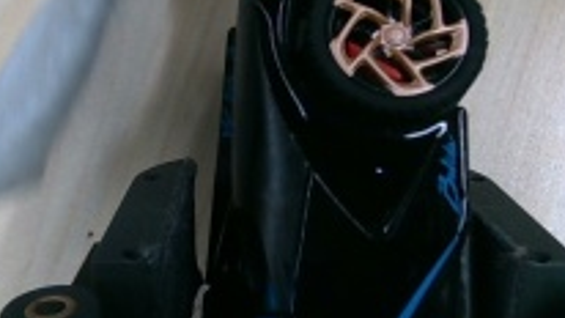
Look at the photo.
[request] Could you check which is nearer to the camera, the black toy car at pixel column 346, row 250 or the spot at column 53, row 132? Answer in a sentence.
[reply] I'd say the black toy car at pixel column 346, row 250.
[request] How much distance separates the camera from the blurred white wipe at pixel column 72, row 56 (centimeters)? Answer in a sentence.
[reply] The camera is 14.6 cm from the blurred white wipe at pixel column 72, row 56.
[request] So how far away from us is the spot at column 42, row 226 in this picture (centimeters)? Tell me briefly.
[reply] 13.6 cm, roughly.
